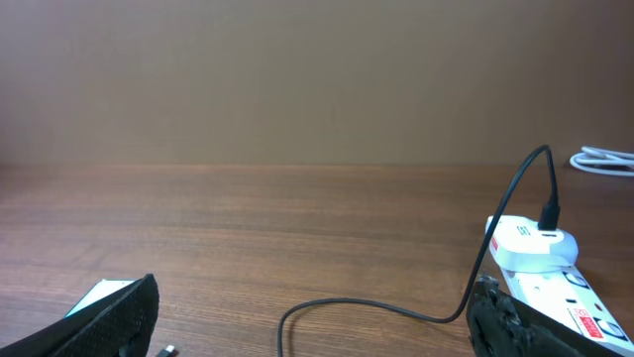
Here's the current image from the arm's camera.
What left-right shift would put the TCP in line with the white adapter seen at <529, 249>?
About 20.2 cm to the right.
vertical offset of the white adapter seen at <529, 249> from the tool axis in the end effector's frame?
Move the gripper 11.5 cm down.
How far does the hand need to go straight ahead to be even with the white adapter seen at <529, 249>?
I'd say 17.5 cm.
